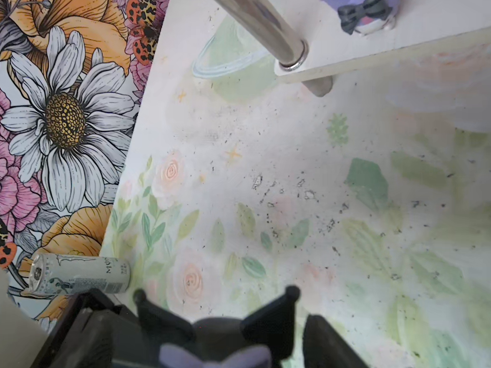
What planar move lines the claw up with the caught figurine, no forward motion? Use a full sentence. Answer: The end effector points straight at the caught figurine after shifting 4.3 inches to the right and 3.8 inches up.
Measured only along the gripper's pointing direction, how far away from the fingertips is the caught figurine? Use a full sentence. Answer: Moving straight along its axis, the tool tip reaches the level of the caught figurine after 6.0 inches.
